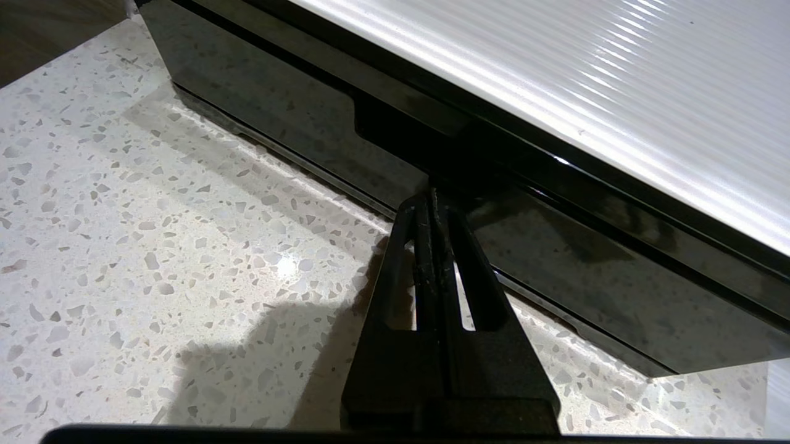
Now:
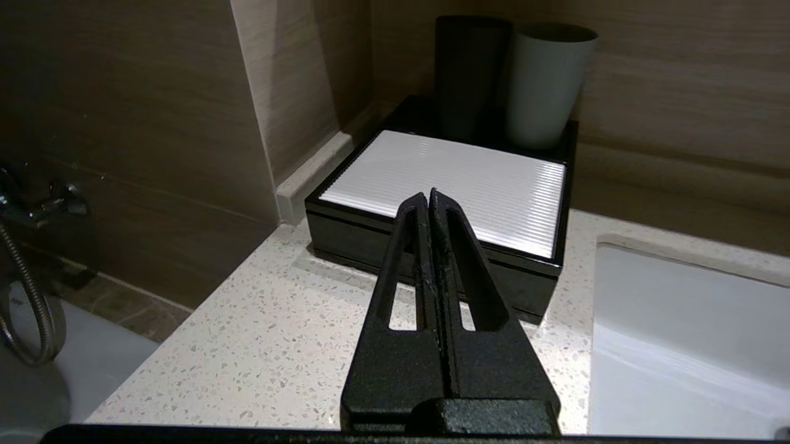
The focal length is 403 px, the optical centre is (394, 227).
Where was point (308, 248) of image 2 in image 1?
[173, 83]
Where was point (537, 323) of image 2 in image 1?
[647, 371]
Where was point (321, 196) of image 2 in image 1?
out of view
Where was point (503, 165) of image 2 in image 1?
out of view
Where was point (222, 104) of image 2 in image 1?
out of view
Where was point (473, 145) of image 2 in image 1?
out of view
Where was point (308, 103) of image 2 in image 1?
out of view
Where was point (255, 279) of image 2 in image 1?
[24, 131]
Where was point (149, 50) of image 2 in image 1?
out of view
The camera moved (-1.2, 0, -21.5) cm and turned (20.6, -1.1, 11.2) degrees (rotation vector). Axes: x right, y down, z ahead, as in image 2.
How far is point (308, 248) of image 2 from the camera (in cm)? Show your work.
In image 1: (173, 83)
Lens distortion: small
Corrected for the turn = (173, 83) rotated by (-20.6, 1.1, -11.2) degrees = (183, 275)
Disparity in x = 183 - 308 = -125 px
Pixels from centre = 183 - 394 = -211 px
Depth = (focal length × move right - pixels from centre × move ahead) / disparity = (403 × (-1.2) - (-211) × (-21.5)) / (-125) = (-483.6 - 4536.5) / (-125) = -5020.1 / (-125) = 40.2 cm
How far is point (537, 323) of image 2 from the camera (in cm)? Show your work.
In image 1: (647, 371)
Lens distortion: small
Corrected for the turn = (647, 371) rotated by (-20.6, 1.1, -11.2) degrees = (755, 499)
Disparity in x = 755 - 537 = 218 px
Pixels from centre = 755 - 394 = 361 px
Depth = (focal length × move right - pixels from centre × move ahead) / disparity = (403 × (-1.2) - 361 × (-21.5)) / 218 = (-483.6 - (-7761.5)) / 218 = 7277.9 / 218 = 33.4 cm
